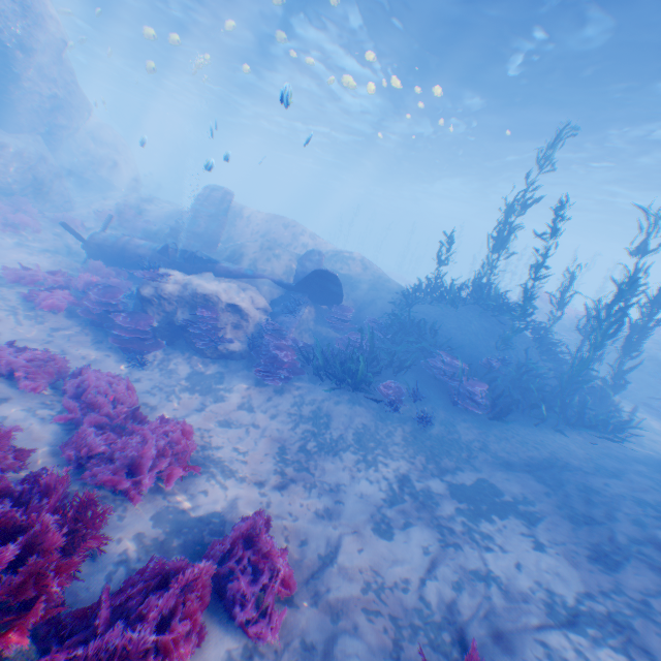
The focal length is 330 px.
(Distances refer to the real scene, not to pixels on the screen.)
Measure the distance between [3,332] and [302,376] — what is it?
773cm

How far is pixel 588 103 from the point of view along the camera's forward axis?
16562 mm

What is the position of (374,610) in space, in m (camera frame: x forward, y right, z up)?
(4.30, 0.57, -3.65)

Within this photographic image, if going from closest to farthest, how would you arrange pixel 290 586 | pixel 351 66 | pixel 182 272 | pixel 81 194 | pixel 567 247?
pixel 290 586 → pixel 182 272 → pixel 351 66 → pixel 81 194 → pixel 567 247

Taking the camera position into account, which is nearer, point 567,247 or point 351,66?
point 351,66

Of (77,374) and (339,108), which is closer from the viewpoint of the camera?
(77,374)

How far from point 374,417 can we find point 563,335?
15371 millimetres

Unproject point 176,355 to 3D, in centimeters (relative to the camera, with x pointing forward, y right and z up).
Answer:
(1029, -481, -79)

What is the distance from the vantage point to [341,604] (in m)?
4.34

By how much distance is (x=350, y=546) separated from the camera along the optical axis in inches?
212

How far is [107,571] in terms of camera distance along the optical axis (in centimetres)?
377

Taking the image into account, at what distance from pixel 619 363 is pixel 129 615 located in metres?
13.9

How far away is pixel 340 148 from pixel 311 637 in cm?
4436

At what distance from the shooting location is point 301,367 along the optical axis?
36.0ft

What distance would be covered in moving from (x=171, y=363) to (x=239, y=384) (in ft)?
7.09

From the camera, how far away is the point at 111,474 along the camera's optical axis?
4.81 metres

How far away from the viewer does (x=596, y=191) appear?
28.8 meters

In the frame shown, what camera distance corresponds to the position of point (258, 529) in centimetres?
469

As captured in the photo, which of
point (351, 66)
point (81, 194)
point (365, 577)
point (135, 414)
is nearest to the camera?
point (365, 577)

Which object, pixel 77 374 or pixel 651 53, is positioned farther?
pixel 651 53

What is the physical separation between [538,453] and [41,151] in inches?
982

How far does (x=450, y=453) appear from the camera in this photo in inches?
312

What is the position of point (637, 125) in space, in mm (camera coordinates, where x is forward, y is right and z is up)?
(17172, 15964, 10652)
